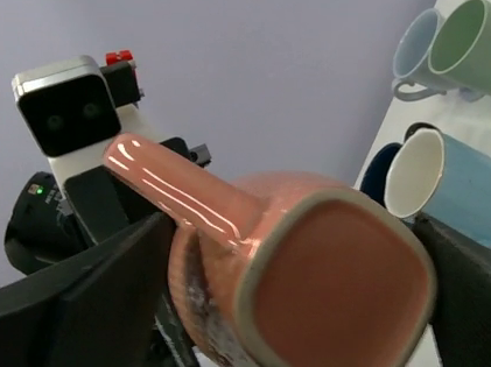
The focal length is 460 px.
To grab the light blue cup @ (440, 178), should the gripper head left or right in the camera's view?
right
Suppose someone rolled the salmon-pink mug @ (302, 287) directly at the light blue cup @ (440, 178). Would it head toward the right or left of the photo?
right
